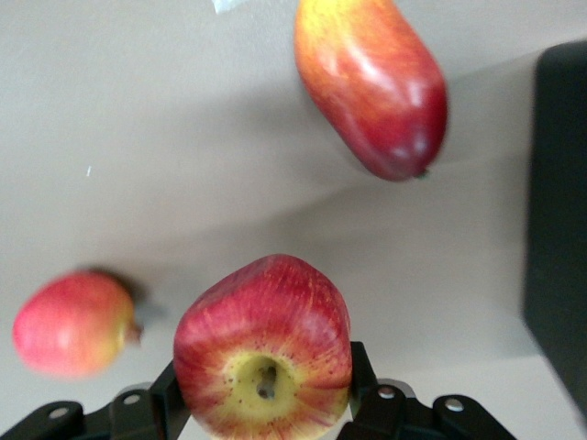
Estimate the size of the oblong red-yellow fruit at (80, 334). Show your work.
True span ≈ 7.7 cm
Opposite edges: (40, 288), (108, 365)
Span in the image = √((108 - 40)² + (365 - 288)²) = 103 px
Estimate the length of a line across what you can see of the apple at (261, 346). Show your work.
True span ≈ 6.3 cm
Opposite edges: (174, 346), (349, 346)
Span in the image = 349 - 174 = 175 px
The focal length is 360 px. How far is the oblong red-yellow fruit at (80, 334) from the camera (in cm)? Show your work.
Depth = focal length · true span / span in the image = 360 · 7.7 / 103 = 26.9 cm
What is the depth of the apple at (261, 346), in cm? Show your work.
Depth = focal length · true span / span in the image = 360 · 6.3 / 175 = 13.0 cm
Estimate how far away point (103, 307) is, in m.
0.264
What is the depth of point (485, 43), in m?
0.212
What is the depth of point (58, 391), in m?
0.372
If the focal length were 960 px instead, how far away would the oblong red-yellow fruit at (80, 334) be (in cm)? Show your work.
Depth = focal length · true span / span in the image = 960 · 7.7 / 103 = 71.8 cm
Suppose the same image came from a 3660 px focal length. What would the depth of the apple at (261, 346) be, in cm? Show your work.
Depth = focal length · true span / span in the image = 3660 · 6.3 / 175 = 131.8 cm
